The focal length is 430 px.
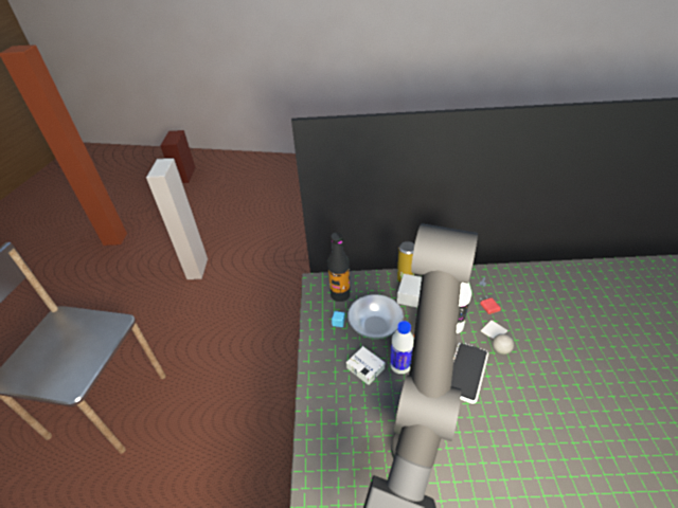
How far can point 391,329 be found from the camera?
3.879 ft

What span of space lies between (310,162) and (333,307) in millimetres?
524

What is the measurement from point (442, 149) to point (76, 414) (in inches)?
81.11

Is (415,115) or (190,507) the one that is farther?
(190,507)

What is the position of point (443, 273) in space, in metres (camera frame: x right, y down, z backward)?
(0.137, 0.026, -0.562)

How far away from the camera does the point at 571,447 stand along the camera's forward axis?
937 mm

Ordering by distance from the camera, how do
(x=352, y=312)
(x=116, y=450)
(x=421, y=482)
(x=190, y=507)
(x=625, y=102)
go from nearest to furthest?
(x=421, y=482) < (x=352, y=312) < (x=625, y=102) < (x=190, y=507) < (x=116, y=450)

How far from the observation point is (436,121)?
138.8 cm

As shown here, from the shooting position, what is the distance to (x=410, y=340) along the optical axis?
1017 mm

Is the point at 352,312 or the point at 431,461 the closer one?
the point at 431,461

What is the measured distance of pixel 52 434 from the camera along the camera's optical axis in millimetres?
1994

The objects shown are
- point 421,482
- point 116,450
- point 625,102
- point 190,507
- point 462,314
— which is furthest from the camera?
point 116,450

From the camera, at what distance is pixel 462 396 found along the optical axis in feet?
3.38

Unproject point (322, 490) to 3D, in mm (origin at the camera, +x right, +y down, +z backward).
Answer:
(-34, 494, -894)

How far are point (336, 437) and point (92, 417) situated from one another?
4.046 feet

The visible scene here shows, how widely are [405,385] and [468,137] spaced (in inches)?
42.32

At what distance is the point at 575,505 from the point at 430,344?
1.936ft

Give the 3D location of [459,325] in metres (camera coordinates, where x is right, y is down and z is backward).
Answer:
(0.324, 0.193, -1.156)

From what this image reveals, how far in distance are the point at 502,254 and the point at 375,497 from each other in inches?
55.99

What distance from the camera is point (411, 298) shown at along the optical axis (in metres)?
1.24

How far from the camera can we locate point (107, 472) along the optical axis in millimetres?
1854

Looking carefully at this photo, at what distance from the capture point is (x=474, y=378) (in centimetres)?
106.3
